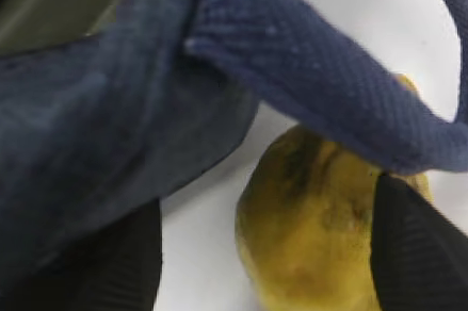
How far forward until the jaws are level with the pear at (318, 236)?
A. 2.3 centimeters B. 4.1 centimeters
A
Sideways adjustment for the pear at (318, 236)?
1.5 centimeters right
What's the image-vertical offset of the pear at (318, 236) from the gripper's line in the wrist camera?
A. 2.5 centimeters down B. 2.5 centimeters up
A
